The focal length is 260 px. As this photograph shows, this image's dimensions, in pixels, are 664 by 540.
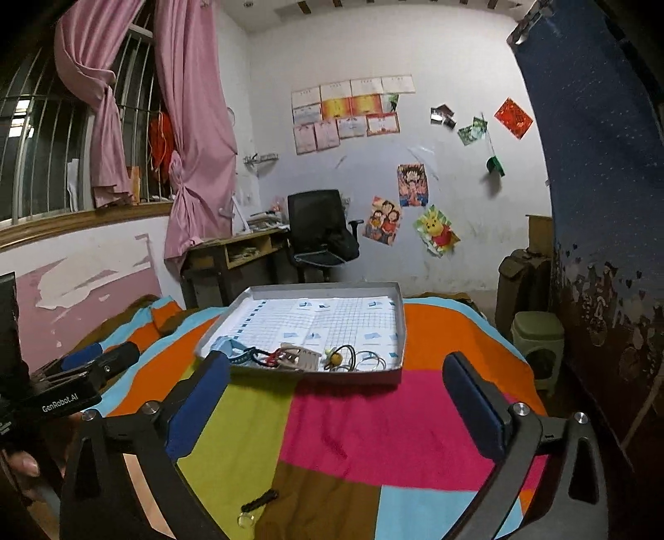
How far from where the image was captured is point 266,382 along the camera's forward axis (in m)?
0.362

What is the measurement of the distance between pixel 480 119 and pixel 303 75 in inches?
67.58

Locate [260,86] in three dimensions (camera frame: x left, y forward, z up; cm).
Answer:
(76.8, 201.0, 202.3)

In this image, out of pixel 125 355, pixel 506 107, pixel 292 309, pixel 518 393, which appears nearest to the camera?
pixel 125 355

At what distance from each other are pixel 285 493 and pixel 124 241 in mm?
1303

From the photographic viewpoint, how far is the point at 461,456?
0.227 metres

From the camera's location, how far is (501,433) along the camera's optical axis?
0.055m

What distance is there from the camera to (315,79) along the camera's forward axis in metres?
1.895

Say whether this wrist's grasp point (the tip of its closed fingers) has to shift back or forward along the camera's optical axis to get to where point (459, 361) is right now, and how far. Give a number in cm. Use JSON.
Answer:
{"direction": "back", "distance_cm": 3.9}

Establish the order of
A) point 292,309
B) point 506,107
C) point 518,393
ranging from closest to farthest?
point 518,393 → point 292,309 → point 506,107

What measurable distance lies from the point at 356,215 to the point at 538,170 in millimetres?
1827

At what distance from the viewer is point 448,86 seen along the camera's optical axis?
163.6cm

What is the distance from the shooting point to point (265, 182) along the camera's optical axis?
7.469 feet

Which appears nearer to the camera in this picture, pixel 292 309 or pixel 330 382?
pixel 330 382

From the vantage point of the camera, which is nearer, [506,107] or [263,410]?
[263,410]

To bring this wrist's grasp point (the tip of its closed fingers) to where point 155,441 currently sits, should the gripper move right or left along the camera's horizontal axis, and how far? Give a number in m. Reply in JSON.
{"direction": "left", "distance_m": 0.050}

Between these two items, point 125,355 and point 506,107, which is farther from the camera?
point 506,107

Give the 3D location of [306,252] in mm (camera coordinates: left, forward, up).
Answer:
(210, 1932, 214)

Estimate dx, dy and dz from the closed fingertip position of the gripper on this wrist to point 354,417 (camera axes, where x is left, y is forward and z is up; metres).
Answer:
(-0.025, 0.172, -0.143)

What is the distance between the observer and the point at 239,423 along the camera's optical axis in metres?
0.308

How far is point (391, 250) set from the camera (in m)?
2.180

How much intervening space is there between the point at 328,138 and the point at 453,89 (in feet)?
4.216

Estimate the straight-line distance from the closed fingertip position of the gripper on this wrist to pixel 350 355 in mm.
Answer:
268

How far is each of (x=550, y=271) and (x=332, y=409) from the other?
119.9 cm

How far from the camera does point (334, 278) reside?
2.363 meters

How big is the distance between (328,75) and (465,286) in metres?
2.361

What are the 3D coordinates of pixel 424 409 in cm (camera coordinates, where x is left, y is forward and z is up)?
(-12.0, 29.3, -17.1)
